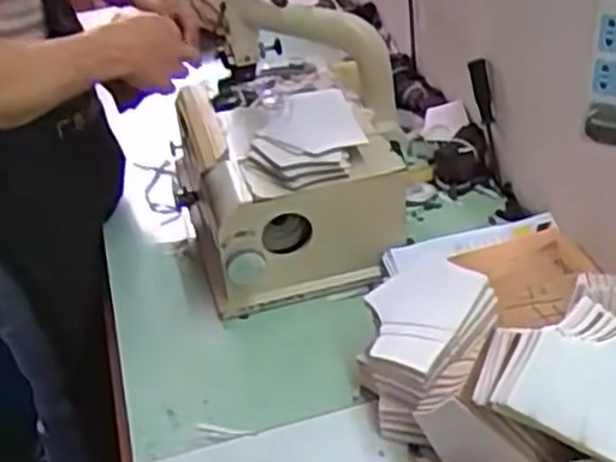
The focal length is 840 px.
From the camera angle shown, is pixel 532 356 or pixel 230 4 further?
pixel 230 4

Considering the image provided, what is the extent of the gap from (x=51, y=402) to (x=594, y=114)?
870 millimetres

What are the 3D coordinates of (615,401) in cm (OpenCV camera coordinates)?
(22.1, 12.2, 59.2)

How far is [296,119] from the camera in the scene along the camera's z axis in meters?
1.011

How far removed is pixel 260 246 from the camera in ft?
3.030

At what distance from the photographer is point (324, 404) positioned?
2.785 feet

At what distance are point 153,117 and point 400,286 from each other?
1.888ft

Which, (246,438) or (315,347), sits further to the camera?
(315,347)

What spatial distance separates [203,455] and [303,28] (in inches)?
19.88

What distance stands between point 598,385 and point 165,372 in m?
0.496

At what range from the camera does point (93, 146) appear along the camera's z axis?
1.106 m

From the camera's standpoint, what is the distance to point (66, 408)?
1.212 meters

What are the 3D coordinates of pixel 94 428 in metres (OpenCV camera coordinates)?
(-0.306, 0.284, 1.209)

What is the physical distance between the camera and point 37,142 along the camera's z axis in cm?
100.4

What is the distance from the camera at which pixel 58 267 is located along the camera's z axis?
42.59 inches

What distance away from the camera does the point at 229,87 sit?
108.4 centimetres

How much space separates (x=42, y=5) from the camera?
3.195 ft

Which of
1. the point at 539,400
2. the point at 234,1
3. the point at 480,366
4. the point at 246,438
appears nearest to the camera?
the point at 539,400

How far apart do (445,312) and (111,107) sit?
693 millimetres

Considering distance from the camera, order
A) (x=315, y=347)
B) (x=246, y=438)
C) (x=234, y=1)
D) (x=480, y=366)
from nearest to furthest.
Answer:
(x=480, y=366) → (x=246, y=438) → (x=315, y=347) → (x=234, y=1)

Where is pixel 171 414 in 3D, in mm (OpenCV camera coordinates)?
(-139, 188, 859)

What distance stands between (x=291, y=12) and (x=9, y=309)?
0.514 meters
